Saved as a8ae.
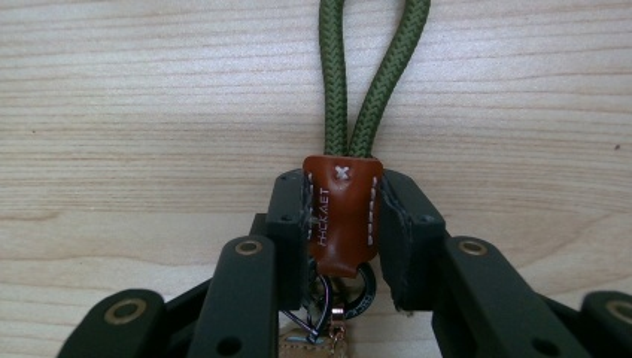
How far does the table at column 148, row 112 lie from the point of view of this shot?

about 10.7 centimeters

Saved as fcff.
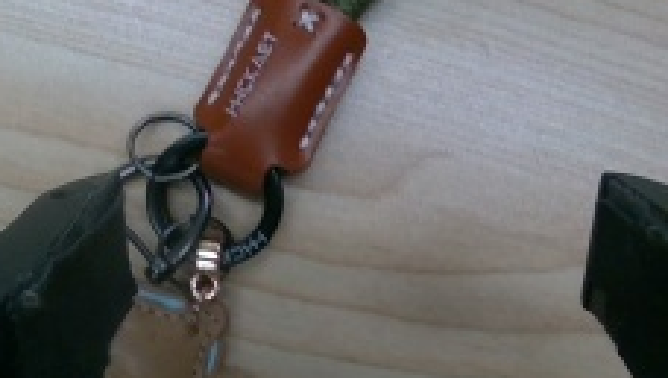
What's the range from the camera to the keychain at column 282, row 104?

about 12.1 centimeters

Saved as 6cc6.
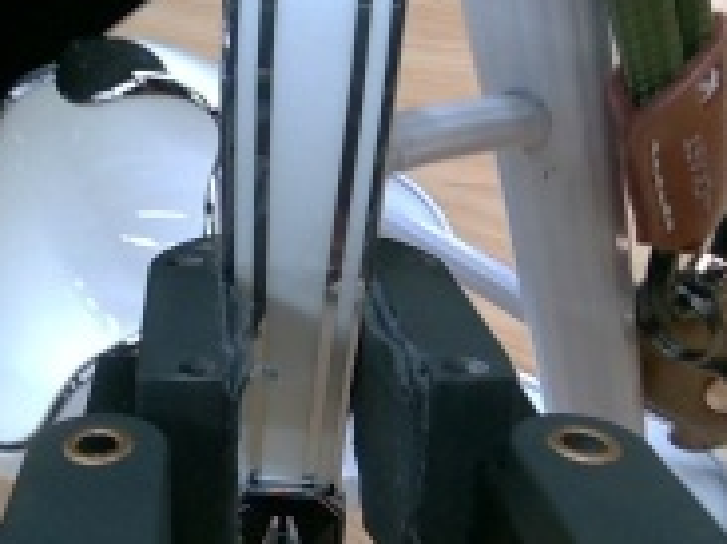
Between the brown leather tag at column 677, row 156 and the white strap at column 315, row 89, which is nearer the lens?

the white strap

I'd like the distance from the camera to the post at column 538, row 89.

about 12.8 centimeters

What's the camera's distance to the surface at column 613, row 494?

about 6.8 centimeters

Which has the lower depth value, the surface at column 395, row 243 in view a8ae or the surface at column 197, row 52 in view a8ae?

the surface at column 395, row 243 in view a8ae

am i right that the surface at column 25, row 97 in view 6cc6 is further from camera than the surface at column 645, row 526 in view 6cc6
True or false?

true

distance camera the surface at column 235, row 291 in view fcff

about 13.2 centimeters

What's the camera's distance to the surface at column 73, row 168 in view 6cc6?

about 27.5 centimeters

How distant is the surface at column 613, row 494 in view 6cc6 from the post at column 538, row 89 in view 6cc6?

about 7.3 centimeters

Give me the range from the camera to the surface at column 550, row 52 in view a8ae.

about 10.0 centimeters

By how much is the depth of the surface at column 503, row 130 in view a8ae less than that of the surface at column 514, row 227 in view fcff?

3.2 centimeters

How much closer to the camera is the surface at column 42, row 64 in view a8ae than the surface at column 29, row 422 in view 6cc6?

14.4 centimeters

